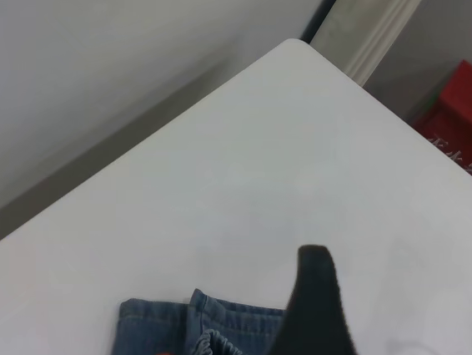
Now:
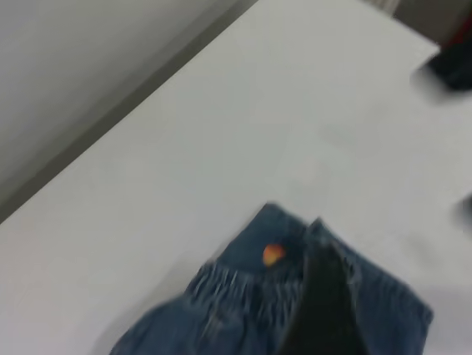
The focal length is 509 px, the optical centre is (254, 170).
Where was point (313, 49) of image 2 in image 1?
[303, 125]
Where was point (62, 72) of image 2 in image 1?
[19, 111]
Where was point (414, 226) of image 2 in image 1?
[413, 341]
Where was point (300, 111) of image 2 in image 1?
[290, 191]
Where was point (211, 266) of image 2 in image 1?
out of view
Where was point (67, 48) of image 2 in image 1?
[31, 83]
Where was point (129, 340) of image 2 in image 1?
out of view
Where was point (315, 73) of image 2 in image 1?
[306, 151]
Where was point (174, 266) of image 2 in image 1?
out of view
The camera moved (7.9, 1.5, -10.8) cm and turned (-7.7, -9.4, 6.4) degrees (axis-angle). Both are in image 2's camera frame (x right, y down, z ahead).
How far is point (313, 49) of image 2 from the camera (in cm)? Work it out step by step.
Same point in image 1: (303, 125)
Lens distortion: small
Without the rotation = (303, 125) rotated by (7.7, 9.4, -6.4) degrees = (382, 42)
Disparity in x = 382 - 313 = 69 px
Pixels from centre = 382 - 254 = 128 px
Depth = (focal length * move right - pixels from centre * move ahead) / disparity = (509 * 7.9 - 128 * (-10.8)) / 69 = (4021.1 - (-1382.4)) / 69 = 5403.5 / 69 = 78.3 cm
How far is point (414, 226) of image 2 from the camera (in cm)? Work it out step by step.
Same point in image 1: (413, 341)
Lens distortion: small
Without the rotation = (413, 341) rotated by (7.7, 9.4, -6.4) degrees = (519, 253)
Disparity in x = 519 - 414 = 105 px
Pixels from centre = 519 - 254 = 265 px
Depth = (focal length * move right - pixels from centre * move ahead) / disparity = (509 * 7.9 - 265 * (-10.8)) / 105 = (4021.1 - (-2862)) / 105 = 6883.1 / 105 = 65.6 cm
